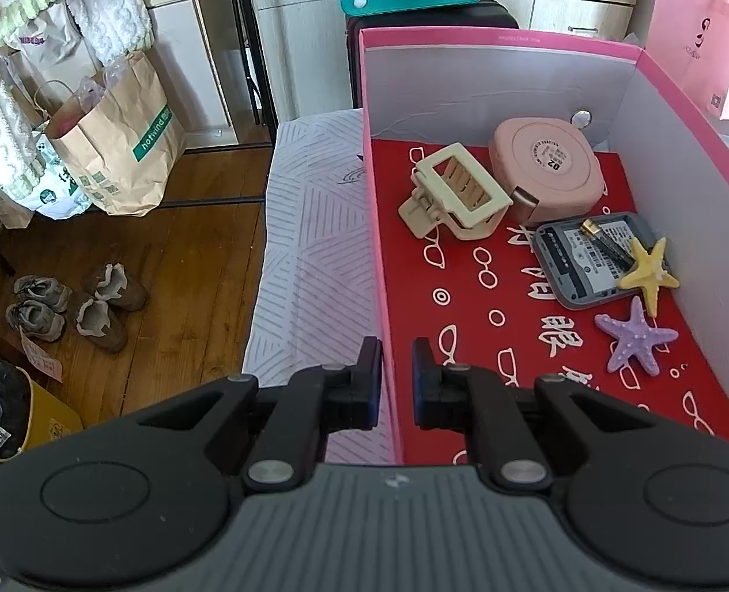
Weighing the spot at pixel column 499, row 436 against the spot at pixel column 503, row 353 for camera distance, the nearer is the spot at pixel column 499, row 436.
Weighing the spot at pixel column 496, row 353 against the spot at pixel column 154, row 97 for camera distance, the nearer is the spot at pixel column 496, row 353.
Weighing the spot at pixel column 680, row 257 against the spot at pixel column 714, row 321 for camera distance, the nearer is the spot at pixel column 714, row 321.
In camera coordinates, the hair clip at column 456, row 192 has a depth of 24 cm.
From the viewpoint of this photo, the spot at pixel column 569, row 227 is 25 cm away.
